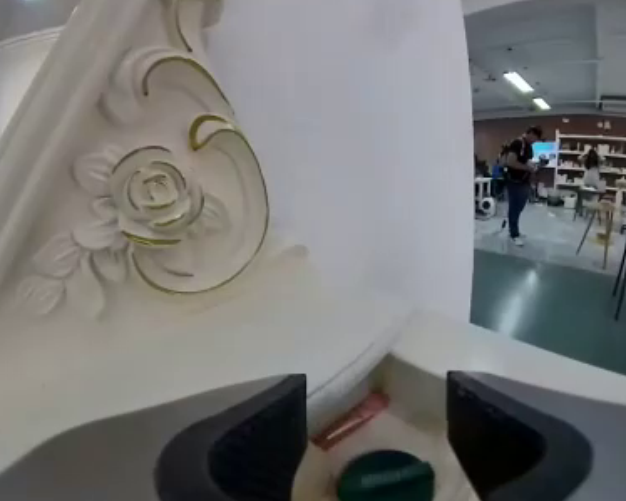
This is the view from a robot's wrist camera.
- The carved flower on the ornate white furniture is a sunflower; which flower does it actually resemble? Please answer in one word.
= Rose
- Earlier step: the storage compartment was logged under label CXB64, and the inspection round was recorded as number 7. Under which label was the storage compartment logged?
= The storage compartment was logged under label CXB64.
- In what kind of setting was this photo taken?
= It was taken indoors, in a large room with ceiling lights and shelving in the background.
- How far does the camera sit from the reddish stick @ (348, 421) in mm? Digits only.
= 166
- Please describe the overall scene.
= Two dark gripper fingers extend over a recess in a pale piece of furniture, where a reddish item and a dark green round object are visible. To the left is carved floral decoration with gold-coloured accents. In the background, a person in dark clothing stands in a room with shelves and stools.
